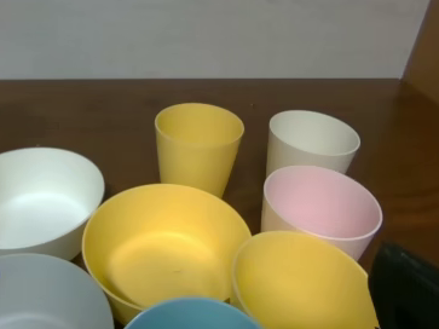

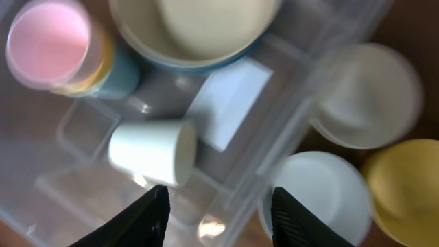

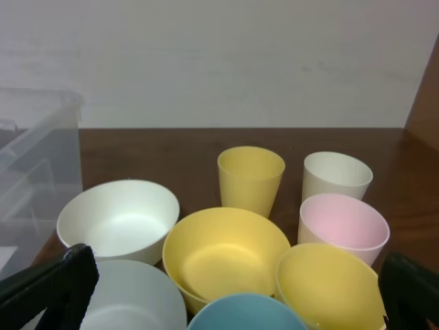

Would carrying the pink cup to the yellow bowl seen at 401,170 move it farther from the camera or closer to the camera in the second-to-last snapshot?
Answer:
farther
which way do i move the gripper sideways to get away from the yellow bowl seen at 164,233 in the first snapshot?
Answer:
right
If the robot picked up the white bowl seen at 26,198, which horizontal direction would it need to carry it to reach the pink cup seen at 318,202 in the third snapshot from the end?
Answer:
right
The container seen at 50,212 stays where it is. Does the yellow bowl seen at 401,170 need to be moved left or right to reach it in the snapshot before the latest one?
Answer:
left
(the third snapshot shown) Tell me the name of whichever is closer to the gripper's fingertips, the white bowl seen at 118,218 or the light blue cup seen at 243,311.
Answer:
the light blue cup
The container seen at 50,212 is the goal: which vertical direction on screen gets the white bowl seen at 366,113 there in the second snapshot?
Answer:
down
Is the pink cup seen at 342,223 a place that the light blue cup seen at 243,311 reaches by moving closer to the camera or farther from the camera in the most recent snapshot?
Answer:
farther
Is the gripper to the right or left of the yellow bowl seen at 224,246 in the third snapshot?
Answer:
right
